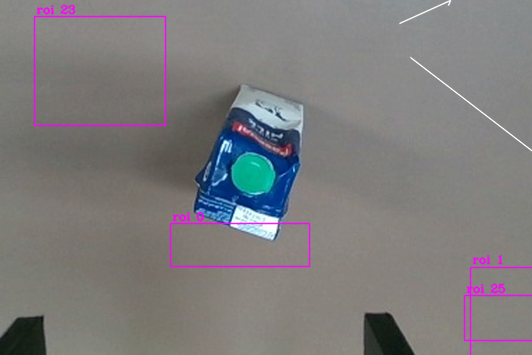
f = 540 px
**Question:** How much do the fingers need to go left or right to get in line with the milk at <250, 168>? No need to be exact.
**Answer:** right 21 millimeters

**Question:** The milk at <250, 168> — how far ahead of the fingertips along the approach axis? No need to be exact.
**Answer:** 267 millimeters

